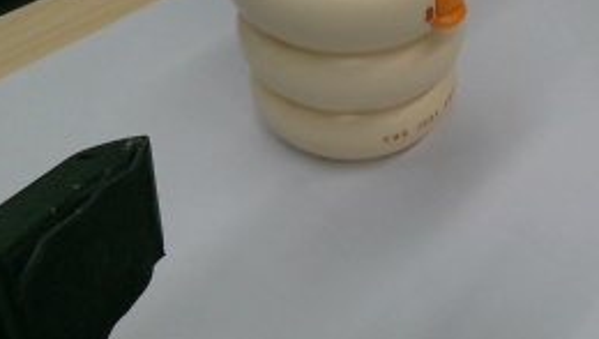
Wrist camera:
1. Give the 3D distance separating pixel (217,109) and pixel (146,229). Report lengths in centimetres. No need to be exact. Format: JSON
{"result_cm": 19}
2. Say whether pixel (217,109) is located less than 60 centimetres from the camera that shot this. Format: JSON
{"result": true}
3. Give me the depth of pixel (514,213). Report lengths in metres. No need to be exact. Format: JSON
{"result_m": 0.21}
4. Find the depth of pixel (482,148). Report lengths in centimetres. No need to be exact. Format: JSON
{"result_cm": 24}
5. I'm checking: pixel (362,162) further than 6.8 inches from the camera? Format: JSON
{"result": true}
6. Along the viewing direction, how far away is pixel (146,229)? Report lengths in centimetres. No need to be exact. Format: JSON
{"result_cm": 9}
